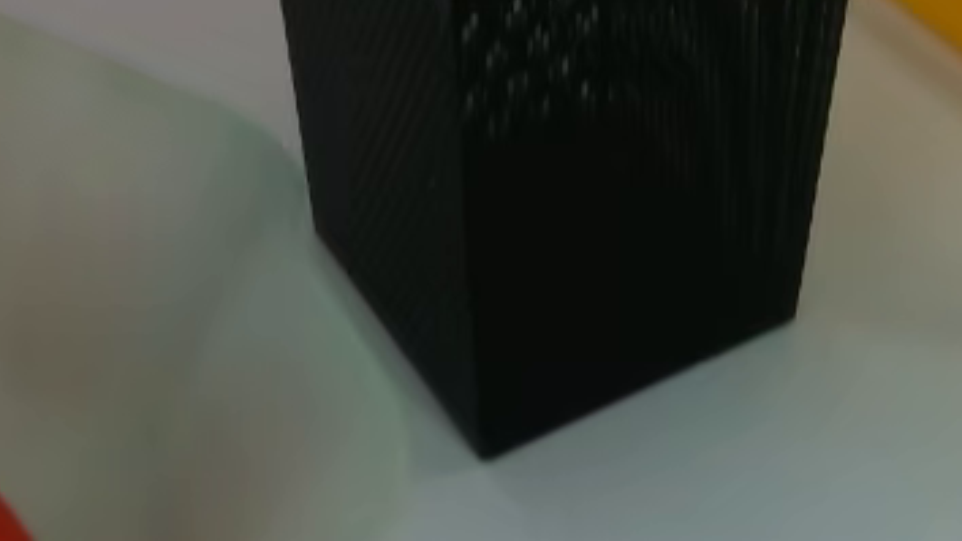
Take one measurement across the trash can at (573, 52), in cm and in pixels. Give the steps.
Real span ≈ 10.0 cm
Edge pixels: (298, 94), (844, 12)
Apparent span = √((844 - 298)² + (94 - 12)²) = 552 px
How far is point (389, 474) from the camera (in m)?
0.234
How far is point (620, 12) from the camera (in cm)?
24.6
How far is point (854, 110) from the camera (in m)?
0.384
